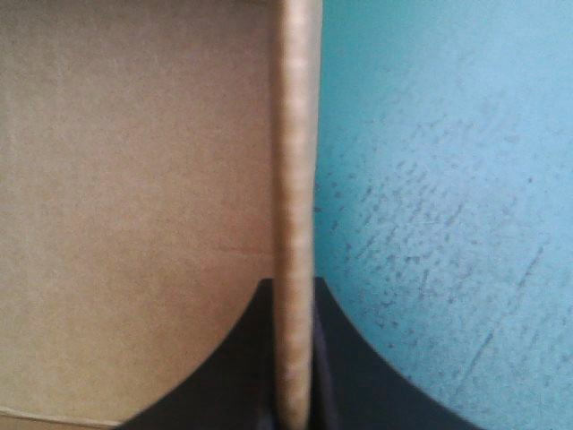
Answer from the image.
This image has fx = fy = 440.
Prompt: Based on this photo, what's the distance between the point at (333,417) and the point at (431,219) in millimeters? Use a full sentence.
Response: As the crow flies, the point at (333,417) to the point at (431,219) is 210 mm.

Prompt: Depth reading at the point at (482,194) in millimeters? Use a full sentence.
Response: From the viewpoint of this photo, the point at (482,194) is 256 mm away.

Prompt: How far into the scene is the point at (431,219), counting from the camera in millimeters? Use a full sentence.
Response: The distance from the camera to the point at (431,219) is 256 mm.

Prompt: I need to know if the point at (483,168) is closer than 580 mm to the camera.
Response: yep

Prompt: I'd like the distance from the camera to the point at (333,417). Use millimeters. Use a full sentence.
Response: From the lens, the point at (333,417) is about 63 mm away.

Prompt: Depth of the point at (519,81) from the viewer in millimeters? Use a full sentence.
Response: The point at (519,81) is at a depth of 265 mm.

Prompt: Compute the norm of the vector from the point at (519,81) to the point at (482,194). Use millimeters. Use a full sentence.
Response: The point at (519,81) and the point at (482,194) sit about 73 mm from each other.

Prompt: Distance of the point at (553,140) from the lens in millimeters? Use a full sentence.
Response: Measured from the camera, the point at (553,140) is 255 mm away.

